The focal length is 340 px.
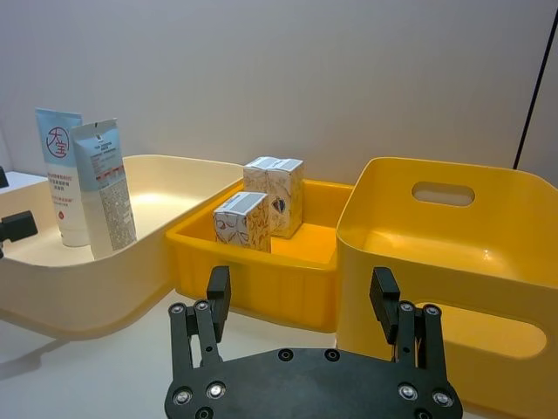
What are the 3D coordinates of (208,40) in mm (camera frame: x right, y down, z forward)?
(-109, -258, 519)

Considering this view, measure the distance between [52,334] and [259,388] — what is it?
0.29m

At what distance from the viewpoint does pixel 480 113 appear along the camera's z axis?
42.5 cm

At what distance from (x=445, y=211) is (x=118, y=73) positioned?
1.903 ft

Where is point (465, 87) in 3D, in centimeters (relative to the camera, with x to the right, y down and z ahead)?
(22.9, -15.1, 42.1)

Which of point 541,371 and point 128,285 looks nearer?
point 541,371

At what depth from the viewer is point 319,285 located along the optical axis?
0.993 ft

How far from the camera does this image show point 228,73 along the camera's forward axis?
20.73 inches

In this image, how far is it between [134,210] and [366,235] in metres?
0.38

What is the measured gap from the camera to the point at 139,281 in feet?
1.08

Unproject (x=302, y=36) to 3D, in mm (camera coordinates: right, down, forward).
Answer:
(30, -239, 469)

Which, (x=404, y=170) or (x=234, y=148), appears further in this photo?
(x=234, y=148)

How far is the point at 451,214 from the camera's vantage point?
18.28 inches

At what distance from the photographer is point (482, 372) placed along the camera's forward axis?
0.24 m

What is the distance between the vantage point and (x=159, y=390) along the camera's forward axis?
0.863 ft

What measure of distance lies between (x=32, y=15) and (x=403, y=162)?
27.44 inches

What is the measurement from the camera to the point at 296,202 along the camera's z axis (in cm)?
49.8

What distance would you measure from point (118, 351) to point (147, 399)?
0.204ft

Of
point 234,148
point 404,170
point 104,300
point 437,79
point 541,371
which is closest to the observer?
point 541,371

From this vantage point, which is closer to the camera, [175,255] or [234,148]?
[175,255]

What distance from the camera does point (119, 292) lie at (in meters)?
0.31

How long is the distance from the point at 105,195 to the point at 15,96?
0.56 metres

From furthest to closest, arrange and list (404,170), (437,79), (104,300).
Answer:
(404,170), (437,79), (104,300)
